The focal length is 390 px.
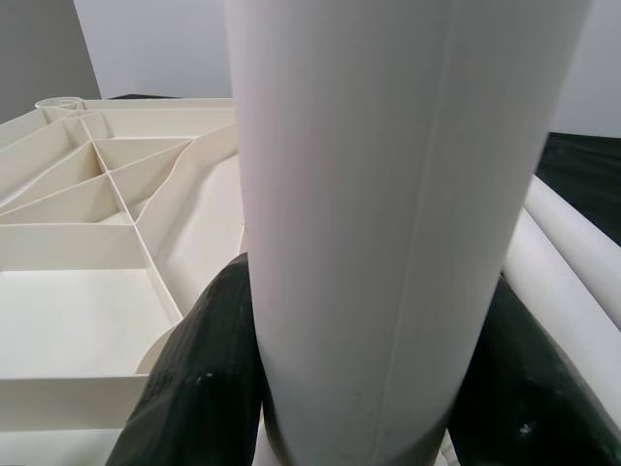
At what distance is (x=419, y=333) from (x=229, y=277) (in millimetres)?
35

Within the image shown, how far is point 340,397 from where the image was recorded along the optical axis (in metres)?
0.056

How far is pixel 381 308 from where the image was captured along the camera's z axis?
0.051m

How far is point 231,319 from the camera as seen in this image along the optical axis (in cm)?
6.1

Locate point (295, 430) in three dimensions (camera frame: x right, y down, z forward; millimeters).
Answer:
(-2, 32, 62)

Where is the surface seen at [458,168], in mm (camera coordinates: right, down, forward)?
(20, -8, 51)

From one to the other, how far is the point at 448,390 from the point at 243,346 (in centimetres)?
3.2

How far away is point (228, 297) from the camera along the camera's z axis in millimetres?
65

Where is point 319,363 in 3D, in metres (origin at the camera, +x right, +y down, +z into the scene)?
(0.001, 0.019, 0.054)

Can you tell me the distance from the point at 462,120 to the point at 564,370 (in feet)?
0.128

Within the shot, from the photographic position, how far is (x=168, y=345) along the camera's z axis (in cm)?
6.2

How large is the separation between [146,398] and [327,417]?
0.027m

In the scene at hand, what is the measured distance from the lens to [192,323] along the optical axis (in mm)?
63

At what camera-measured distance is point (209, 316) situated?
0.063 m

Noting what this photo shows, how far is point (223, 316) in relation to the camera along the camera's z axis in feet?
0.203

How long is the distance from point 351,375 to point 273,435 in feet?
0.075

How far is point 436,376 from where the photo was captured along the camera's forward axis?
0.056 meters
